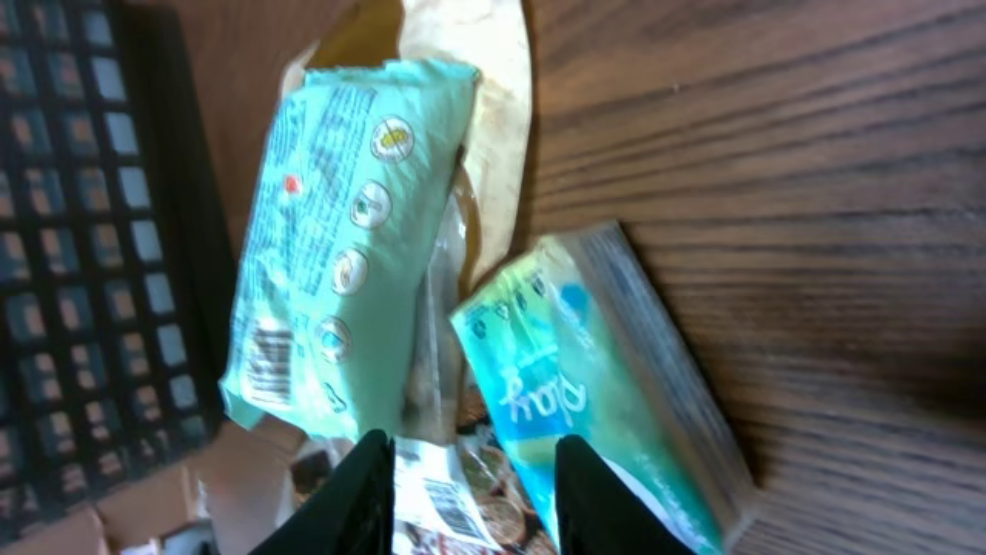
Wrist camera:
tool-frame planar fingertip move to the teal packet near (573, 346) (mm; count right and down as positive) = 19, -10
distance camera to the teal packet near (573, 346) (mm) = 112
